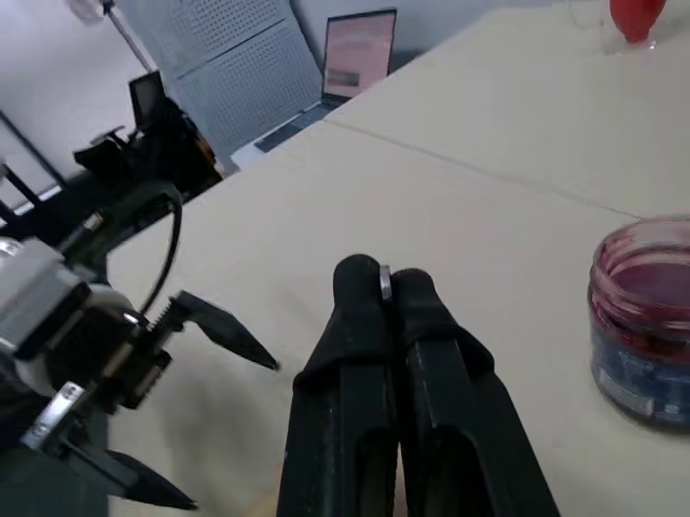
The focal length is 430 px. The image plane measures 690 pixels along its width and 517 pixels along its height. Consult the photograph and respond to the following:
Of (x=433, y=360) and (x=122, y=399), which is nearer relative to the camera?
(x=433, y=360)

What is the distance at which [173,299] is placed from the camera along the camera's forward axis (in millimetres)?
229

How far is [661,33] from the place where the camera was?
1.491 feet

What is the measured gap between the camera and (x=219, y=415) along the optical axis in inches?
11.43

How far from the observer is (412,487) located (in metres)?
0.061

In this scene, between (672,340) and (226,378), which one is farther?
(226,378)

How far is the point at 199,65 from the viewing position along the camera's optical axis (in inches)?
51.99

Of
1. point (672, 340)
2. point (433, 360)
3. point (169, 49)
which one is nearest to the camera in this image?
point (433, 360)

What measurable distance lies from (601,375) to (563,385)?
2.8cm

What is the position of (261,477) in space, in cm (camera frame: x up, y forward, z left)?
(-12.4, 24.2, 4.5)

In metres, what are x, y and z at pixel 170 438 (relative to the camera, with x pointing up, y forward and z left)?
(-0.123, 0.291, 0.116)

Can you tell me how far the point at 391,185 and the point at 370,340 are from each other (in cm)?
38.1

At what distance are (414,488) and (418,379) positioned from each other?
15 mm

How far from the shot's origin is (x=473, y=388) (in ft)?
0.213

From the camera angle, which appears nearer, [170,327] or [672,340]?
[672,340]

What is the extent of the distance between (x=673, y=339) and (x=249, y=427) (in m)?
0.229

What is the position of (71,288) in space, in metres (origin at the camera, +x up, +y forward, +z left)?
(-0.012, 0.186, 0.118)

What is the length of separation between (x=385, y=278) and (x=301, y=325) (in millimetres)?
246

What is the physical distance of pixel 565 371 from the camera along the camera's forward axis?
0.220 meters

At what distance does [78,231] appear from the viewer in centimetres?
18.9

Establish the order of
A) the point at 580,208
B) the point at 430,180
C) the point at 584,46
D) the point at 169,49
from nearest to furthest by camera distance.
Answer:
the point at 580,208 < the point at 430,180 < the point at 584,46 < the point at 169,49

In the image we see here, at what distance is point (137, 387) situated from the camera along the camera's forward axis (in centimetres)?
22.4
